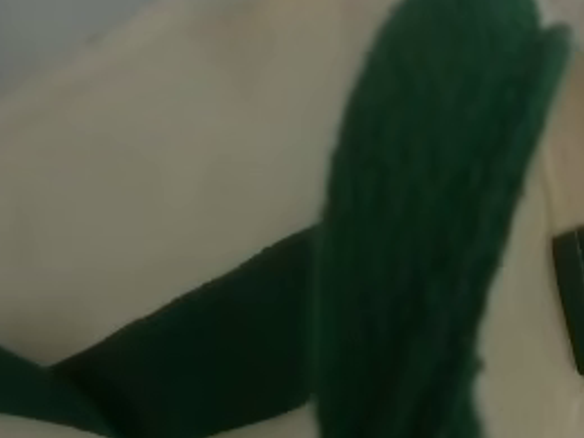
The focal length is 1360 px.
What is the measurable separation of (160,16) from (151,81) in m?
0.023

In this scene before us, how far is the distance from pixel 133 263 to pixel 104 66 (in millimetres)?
71

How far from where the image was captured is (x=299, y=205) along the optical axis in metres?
0.422

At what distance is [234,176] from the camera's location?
0.435 metres

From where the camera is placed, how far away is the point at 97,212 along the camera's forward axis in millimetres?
452

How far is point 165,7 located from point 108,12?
3.8cm

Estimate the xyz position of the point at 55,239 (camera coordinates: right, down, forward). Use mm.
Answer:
(-78, 7, 455)

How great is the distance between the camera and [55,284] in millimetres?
451

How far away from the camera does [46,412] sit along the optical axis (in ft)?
1.371

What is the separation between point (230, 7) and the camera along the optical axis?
17.79 inches

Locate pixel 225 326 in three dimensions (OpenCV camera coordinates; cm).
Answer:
(-2.0, 3.2, 40.3)

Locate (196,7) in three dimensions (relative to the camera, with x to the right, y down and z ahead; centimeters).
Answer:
(-3.1, -6.9, 45.7)

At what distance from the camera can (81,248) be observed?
0.451 m

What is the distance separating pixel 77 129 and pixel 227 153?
0.191ft

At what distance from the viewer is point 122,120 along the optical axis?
458 mm

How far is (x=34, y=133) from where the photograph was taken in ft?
1.541
